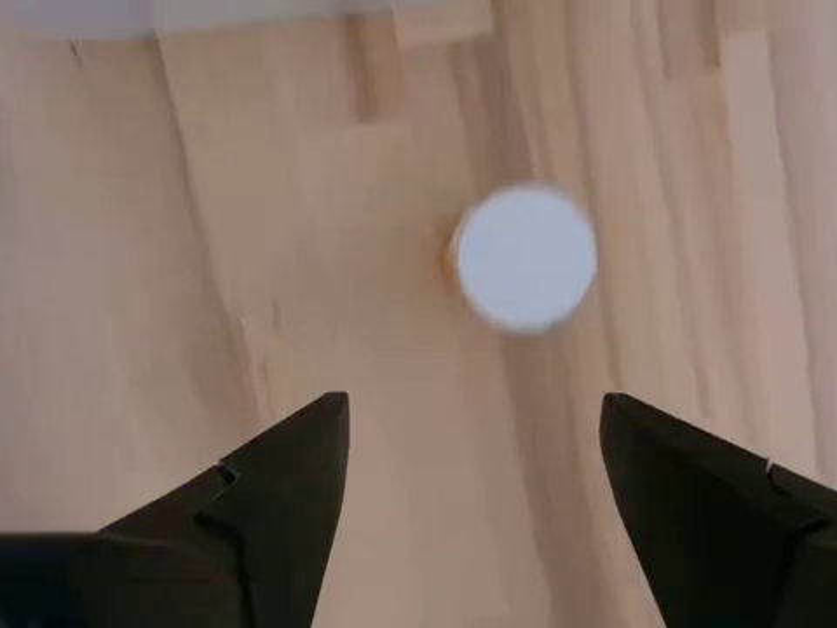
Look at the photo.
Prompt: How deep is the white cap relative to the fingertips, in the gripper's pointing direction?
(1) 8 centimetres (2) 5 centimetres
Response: 1

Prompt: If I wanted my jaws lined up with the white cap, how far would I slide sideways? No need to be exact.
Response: Right 2 centimetres

